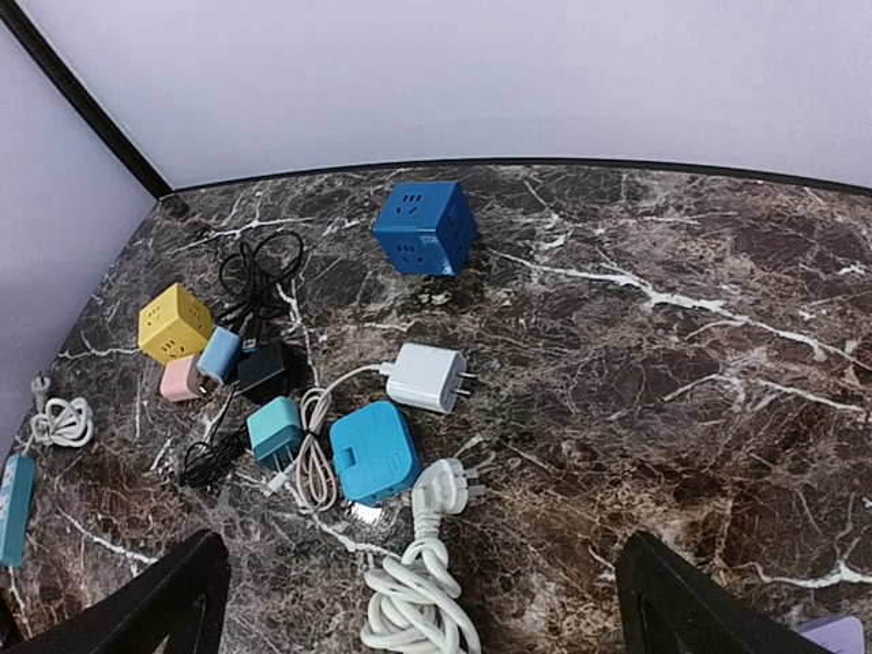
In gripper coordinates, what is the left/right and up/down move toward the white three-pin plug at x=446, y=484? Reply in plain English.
To center the white three-pin plug at x=446, y=484 on the tool axis, the gripper moves 1.3 cm right and 10.9 cm down.
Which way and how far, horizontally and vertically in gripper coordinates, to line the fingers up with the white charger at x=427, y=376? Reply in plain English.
Aligning the claw with the white charger at x=427, y=376 in the gripper frame takes 0.2 cm right and 7.8 cm down.
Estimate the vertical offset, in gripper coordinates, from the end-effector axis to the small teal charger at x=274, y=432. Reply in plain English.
The gripper's vertical error to the small teal charger at x=274, y=432, expressed in its own frame, is 12.7 cm down.
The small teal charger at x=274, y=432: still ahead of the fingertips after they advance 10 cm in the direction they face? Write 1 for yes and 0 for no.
1
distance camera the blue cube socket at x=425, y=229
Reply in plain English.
The blue cube socket at x=425, y=229 sits about 34.8 cm away.
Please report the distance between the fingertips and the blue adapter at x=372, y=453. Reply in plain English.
About 21.9 cm.
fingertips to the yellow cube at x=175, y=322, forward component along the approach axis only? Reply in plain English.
The yellow cube at x=175, y=322: 31.4 cm.
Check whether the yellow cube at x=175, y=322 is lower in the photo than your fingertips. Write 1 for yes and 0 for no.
0.
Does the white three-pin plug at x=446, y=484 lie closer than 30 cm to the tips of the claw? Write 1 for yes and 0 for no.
1
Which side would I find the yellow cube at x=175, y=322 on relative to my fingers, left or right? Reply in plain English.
Pretty sure it's left.
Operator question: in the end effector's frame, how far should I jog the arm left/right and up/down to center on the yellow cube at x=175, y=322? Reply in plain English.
The sideways and vertical offset from the gripper's axis to the yellow cube at x=175, y=322 is 24.4 cm left and 8.6 cm down.
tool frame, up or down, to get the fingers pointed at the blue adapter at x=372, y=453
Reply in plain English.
In the gripper's frame, the vertical direction toward the blue adapter at x=372, y=453 is down.
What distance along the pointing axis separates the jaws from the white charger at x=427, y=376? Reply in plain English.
Looks like 20.8 cm.
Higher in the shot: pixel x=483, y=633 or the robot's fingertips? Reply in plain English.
The robot's fingertips are higher in the shot.
